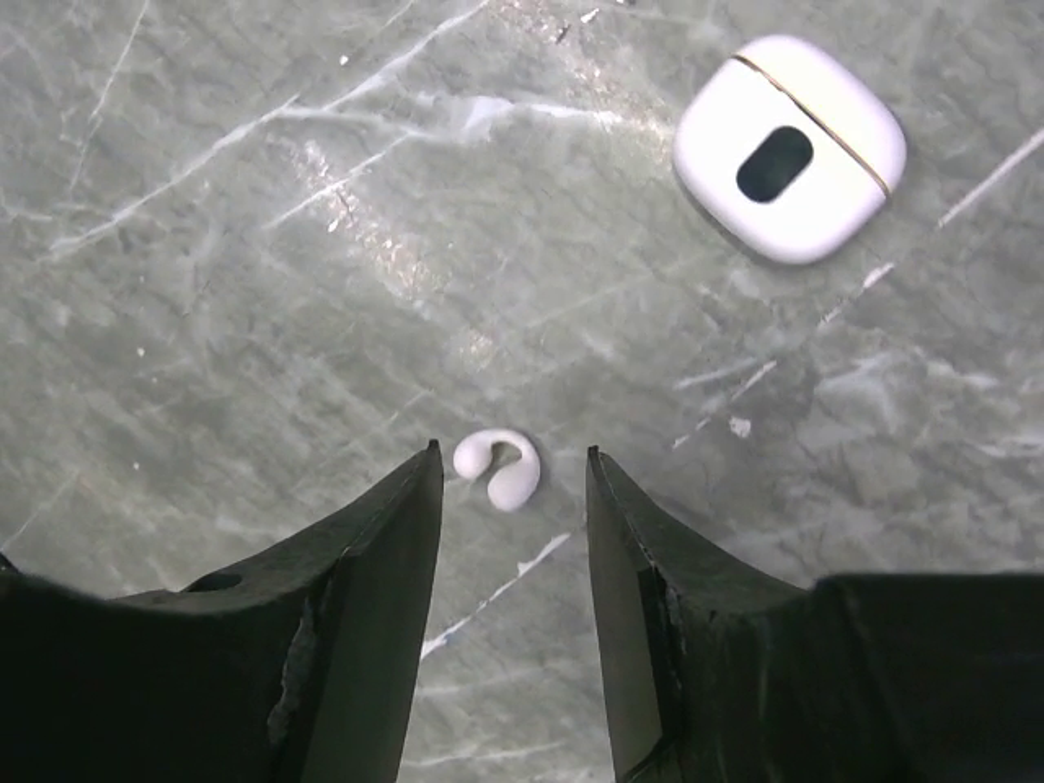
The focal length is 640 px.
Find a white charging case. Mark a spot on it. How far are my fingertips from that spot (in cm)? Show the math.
Where the fingertips would meet: pixel (510, 467), depth ≈ 14.9 cm
White charging case: pixel (788, 150), depth ≈ 15.4 cm
Ahead = object depth − fingertip depth = 15.4 − 14.9 = 0.5 cm
Right of the fingertips ≈ 6.7 cm
Down from the fingertips ≈ -7.6 cm
Straight-line distance = √(ahead² + right² + down²) = √(0.5² + 6.7² + (-7.6)²) = 10.1 cm
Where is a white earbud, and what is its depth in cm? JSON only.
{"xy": [513, 485], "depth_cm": 20.5}
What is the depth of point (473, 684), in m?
0.229
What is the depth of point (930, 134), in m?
0.168
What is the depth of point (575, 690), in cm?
22.1
